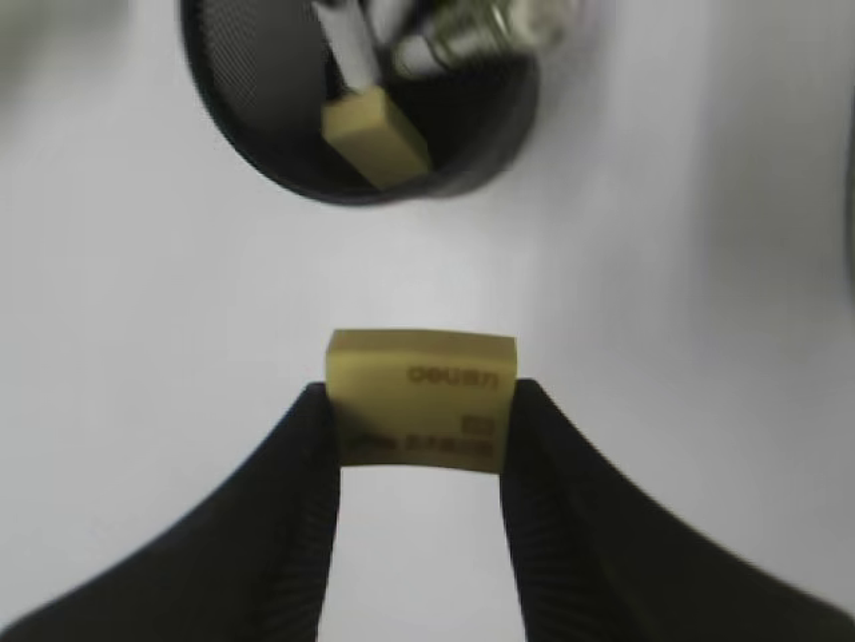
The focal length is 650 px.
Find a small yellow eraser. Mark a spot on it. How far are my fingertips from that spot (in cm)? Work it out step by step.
Where the fingertips would meet: pixel (424, 434), depth: about 12.1 cm
Small yellow eraser: pixel (420, 397), depth: about 10.6 cm
Forward = object depth - fingertip depth = 10.6 - 12.1 = -1.5 cm
Right of the fingertips: about 0.0 cm
Down from the fingertips: about -0.9 cm
Total distance = sqrt(forward^2 + right^2 + down^2) = sqrt((-1.5)^2 + 0.0^2 + (-0.9)^2) = 1.7 cm
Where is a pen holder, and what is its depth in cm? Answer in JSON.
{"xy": [262, 67], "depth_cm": 18.5}
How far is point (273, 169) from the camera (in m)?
0.17
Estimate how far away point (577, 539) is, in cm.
7.3
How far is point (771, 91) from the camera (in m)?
0.22
